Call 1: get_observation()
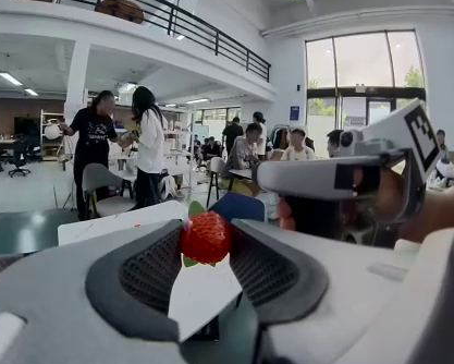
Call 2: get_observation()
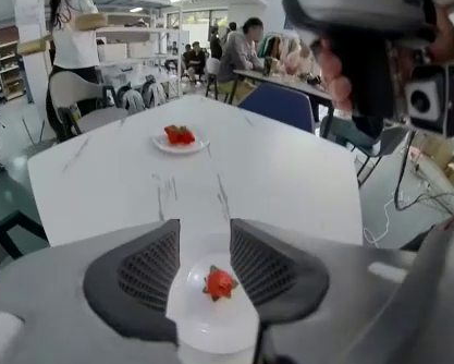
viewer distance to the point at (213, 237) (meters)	0.24
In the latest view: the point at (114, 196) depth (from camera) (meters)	0.26
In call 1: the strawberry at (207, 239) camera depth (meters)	0.10
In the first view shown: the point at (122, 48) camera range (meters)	1.56
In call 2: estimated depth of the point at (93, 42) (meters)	0.75
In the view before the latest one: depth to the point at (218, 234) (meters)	0.11
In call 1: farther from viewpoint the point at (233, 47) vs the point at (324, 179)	point at (233, 47)
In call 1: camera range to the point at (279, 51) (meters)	4.47
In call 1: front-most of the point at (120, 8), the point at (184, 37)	point at (120, 8)
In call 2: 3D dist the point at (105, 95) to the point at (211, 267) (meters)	1.52
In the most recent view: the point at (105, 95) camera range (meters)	1.03
